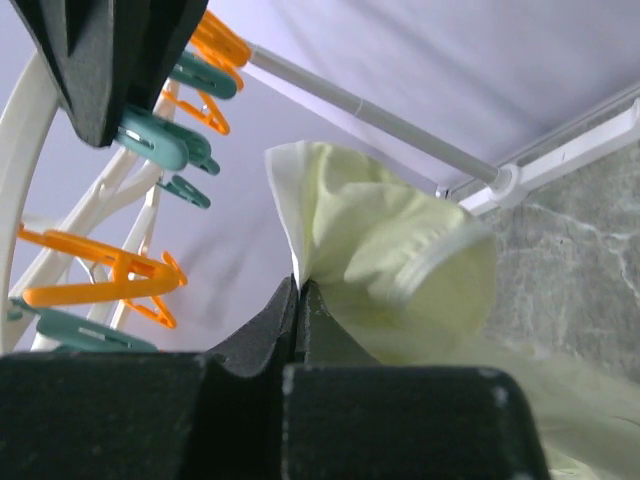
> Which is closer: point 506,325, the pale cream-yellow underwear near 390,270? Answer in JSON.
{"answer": "pale cream-yellow underwear near 390,270"}
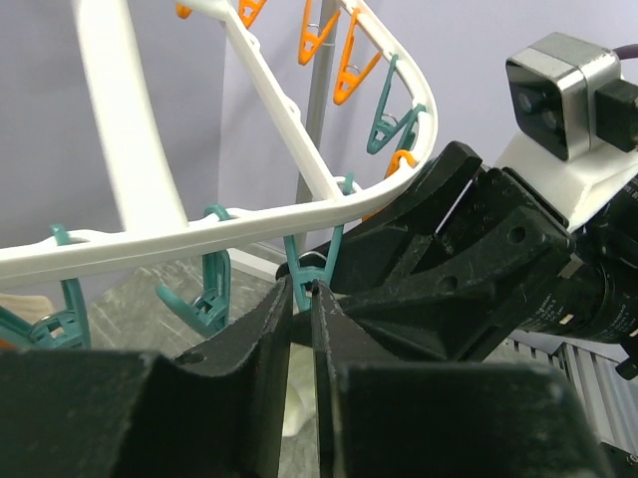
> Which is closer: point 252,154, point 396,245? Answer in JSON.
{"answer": "point 396,245"}
